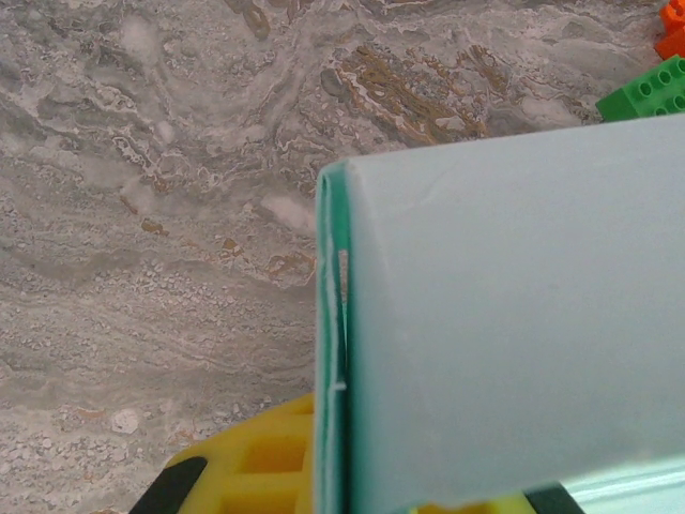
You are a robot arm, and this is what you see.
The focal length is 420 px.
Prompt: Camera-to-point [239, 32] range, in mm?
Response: 206 millimetres

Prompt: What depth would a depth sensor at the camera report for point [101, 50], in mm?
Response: 191 millimetres

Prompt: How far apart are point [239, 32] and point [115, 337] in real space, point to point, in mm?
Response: 155 millimetres

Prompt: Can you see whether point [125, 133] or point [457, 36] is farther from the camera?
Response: point [457, 36]

